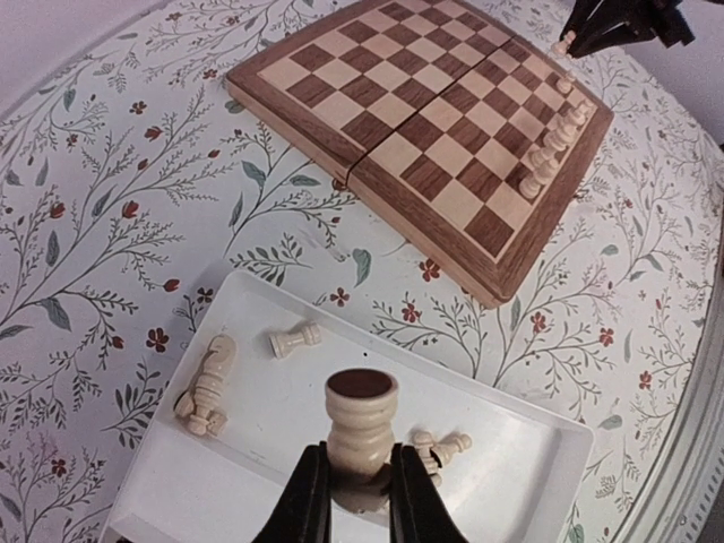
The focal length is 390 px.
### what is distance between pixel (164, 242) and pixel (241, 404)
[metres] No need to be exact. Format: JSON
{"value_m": 0.13}

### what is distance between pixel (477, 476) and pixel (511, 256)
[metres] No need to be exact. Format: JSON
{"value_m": 0.16}

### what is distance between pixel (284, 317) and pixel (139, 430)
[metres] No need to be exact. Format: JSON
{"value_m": 0.13}

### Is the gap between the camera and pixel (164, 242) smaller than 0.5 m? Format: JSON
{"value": true}

